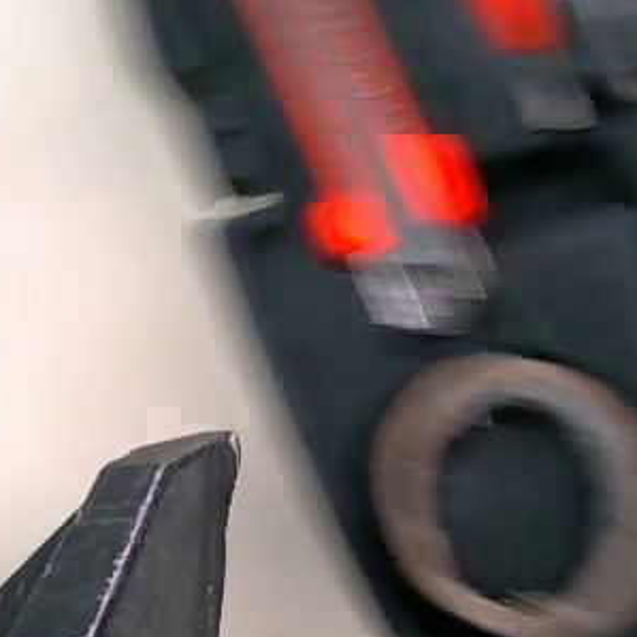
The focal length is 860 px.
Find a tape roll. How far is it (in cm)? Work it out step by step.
Pixel: (625, 574)
Edges: (467, 620), (588, 378)
Apparent size = sqrt((588 - 467)^2 + (620 - 378)^2) = 271 px
Actual size ≈ 5.0 cm
Distance from the camera = focal length * actual size / apparent size = 860 * 5.0 / 271 = 15.9 cm
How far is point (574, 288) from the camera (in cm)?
16.5
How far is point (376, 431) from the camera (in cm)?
15.8
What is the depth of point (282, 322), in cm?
16.2
